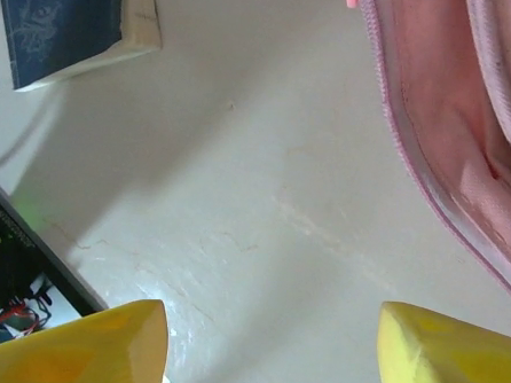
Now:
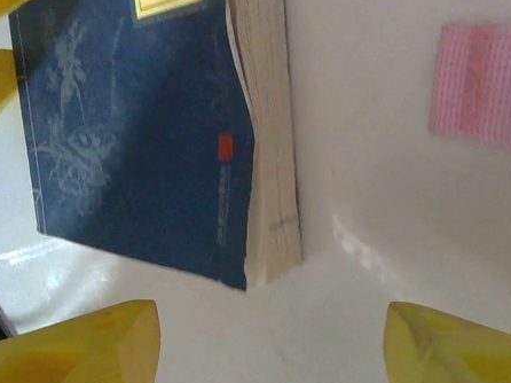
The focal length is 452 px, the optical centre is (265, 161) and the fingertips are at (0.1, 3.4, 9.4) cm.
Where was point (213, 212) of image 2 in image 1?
[108, 14]
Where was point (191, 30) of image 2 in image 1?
out of view
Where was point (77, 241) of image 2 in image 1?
[39, 78]
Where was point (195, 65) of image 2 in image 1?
out of view
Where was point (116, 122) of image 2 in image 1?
out of view
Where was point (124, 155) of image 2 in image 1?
[64, 10]
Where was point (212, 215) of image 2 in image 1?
[107, 16]
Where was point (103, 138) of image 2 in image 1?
[52, 6]
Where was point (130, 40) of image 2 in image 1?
out of view
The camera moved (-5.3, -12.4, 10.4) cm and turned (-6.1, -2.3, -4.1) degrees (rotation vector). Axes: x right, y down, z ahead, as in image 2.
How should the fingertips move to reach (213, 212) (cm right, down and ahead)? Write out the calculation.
Same point in image 1: (108, 14)
Lens distortion: small
With the camera's turn undone = (108, 14) rotated by (6.1, 2.3, 4.1) degrees = (135, -50)
Shift in y = -50 − 212 = -262 px
Pixels from centre = -50 − 161 = -211 px
Depth = (focal length × move down − pixels from centre × move ahead) / shift = (452 × (-12.4) − (-211) × 10.4) / (-262) = (-5604.8 − (-2194.4)) / (-262) = -3410.4 / (-262) = 13.0 cm
Right of the camera = (x − centre x) × depth / focal length = (213 − 265) × 13.0 / 452 = -1.5 cm
Down from the camera = (y − centre y) × depth / focal length = (212 − 161) × 13.0 / 452 = 1.5 cm
From the fingertips = (right, down, depth) − fingertips = (-1.5, 1.5, 13.0) − (0.1, 3.4, 9.4) = (-1.6, -1.9, 3.6) cm
Would the fingertips close on that exact spot? no
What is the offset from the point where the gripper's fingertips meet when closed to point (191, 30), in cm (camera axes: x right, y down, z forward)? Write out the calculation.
Same point in image 1: out of view, so can't triangulate
Depth ≈ 12.6 cm
Right of the camera = (x − centre x) × depth / focal length = (191 − 265) × 12.6 / 452 = -2.1 cm
Down from the camera = (y − centre y) × depth / focal length = (30 − 161) × 12.6 / 452 = -3.7 cm
From the fingertips = (right, down, depth) − fingertips = (-2.1, -3.7, 12.6) − (0.1, 3.4, 9.4) = (-2.2, -7.1, 3.2) cm
Would the fingertips close on that exact spot? no
